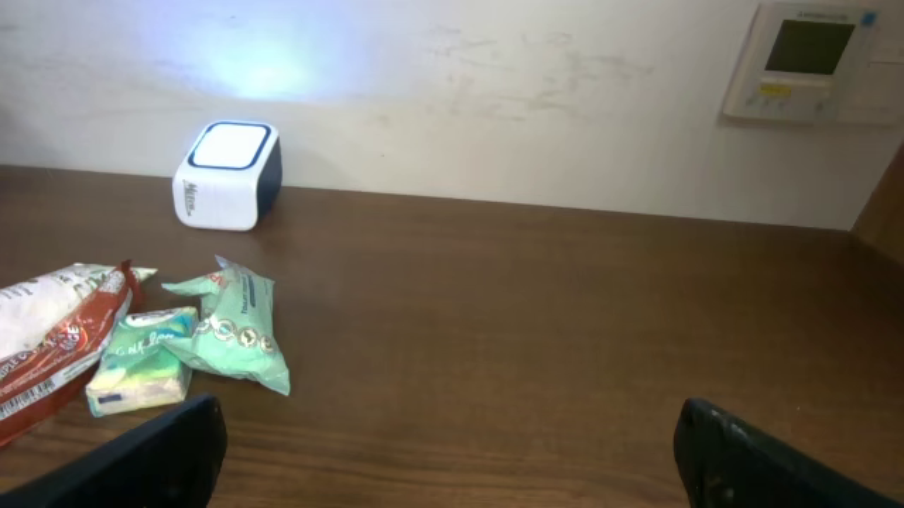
In a vertically flipped version of this photo, is the green packet located at (230, 347) on the left or right? Left
After spinning the image a half circle, would the red crinkled snack packet located at (45, 374) lie right or left of centre? Right
Which half of the picture would contain the red crinkled snack packet located at (45, 374), right or left, after a flip that keeps the top and bottom edges where they are? Right
With 12 o'clock as straight ahead, which is closer to the direction of the green packet located at (230, 347) for a viewer at the camera looking where it looks: 3 o'clock or 9 o'clock? 9 o'clock
